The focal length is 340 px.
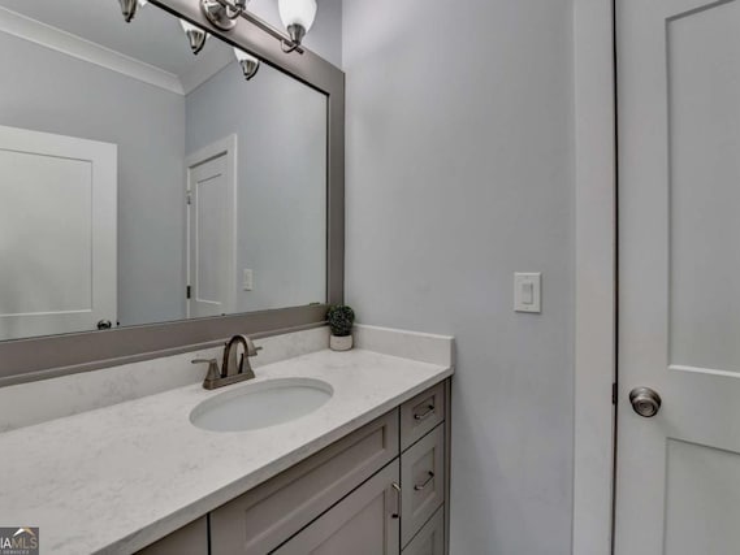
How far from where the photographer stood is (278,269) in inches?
53.0

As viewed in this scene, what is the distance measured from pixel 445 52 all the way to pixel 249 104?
28.5 inches

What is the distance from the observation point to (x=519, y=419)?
1049 millimetres

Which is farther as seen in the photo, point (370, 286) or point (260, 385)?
point (370, 286)

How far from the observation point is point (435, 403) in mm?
1125

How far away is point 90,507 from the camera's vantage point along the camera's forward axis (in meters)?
0.49

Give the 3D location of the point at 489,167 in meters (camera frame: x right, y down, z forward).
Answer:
(0.38, -0.35, 1.09)

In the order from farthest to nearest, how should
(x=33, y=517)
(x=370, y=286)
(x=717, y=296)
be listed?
1. (x=370, y=286)
2. (x=717, y=296)
3. (x=33, y=517)

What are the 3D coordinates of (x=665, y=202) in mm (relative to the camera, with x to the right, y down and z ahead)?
(714, -182, 817)

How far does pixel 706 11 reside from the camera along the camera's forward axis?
78cm

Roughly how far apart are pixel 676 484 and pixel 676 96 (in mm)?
934

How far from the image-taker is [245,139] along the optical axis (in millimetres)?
1251

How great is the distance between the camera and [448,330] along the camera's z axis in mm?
1189

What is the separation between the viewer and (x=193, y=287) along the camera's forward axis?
42.6 inches

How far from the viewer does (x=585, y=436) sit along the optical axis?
2.99 feet

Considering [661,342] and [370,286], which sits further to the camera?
[370,286]

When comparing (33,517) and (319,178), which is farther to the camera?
(319,178)

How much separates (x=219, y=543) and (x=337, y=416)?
0.31 m

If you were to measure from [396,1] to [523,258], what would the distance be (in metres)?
1.11

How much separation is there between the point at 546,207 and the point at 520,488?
857mm

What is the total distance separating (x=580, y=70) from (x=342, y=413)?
42.4 inches

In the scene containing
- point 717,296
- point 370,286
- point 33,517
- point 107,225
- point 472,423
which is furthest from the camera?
point 370,286

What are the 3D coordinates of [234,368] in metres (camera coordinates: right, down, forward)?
(-0.42, 0.28, 1.06)
